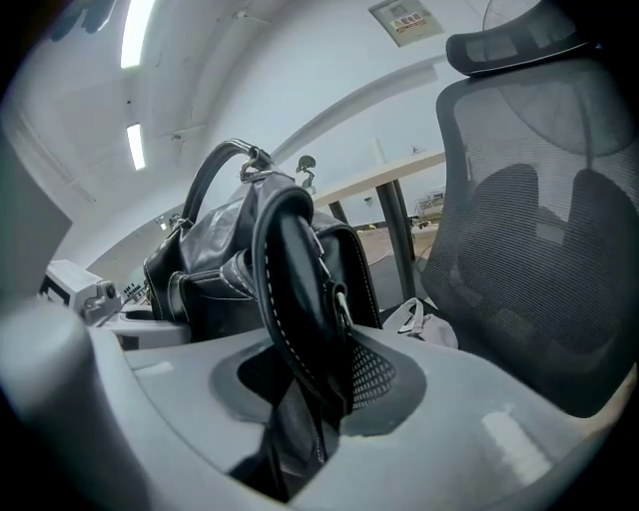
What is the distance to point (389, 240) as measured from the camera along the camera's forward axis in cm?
143.1

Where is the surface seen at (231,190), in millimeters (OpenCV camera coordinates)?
(-1920, -1341, 2846)

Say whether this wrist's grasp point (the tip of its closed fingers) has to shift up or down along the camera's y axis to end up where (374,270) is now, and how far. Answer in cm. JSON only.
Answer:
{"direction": "down", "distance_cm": 9.4}

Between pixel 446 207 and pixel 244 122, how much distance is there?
2763 mm

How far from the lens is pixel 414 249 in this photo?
43.74 inches

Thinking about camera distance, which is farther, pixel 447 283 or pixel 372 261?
pixel 372 261

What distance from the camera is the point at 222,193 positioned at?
3.106 m

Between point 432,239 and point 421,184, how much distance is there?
55.3 cm

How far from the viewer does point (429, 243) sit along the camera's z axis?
102.1cm

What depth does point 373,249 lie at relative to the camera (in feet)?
4.666

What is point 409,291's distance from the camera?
2.382 feet

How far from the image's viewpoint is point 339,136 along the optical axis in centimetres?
137.1

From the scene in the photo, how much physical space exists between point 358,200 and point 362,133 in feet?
2.377

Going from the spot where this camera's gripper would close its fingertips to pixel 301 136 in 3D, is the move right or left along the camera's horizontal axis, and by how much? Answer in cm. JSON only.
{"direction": "left", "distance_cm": 23.0}

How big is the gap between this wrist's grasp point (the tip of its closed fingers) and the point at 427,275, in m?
0.354

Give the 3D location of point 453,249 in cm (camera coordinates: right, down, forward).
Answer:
(27.7, -0.7, 25.3)

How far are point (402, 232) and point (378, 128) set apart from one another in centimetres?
122.4

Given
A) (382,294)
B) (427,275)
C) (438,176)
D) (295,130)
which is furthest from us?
(295,130)

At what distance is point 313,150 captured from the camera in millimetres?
1625

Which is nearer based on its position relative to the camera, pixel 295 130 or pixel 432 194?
pixel 432 194

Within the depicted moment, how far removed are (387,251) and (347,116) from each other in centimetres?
140.0

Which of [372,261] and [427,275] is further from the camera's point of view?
[372,261]

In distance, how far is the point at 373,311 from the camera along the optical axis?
0.129 meters

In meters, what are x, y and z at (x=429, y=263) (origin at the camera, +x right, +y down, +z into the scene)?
(0.267, 0.029, 0.320)

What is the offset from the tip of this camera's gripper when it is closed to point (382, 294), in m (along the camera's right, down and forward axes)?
(0.406, 0.219, 0.793)

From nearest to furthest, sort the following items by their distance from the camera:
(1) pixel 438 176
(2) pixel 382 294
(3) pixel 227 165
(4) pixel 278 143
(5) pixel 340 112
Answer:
(2) pixel 382 294 < (1) pixel 438 176 < (5) pixel 340 112 < (4) pixel 278 143 < (3) pixel 227 165

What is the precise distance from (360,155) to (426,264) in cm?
148.8
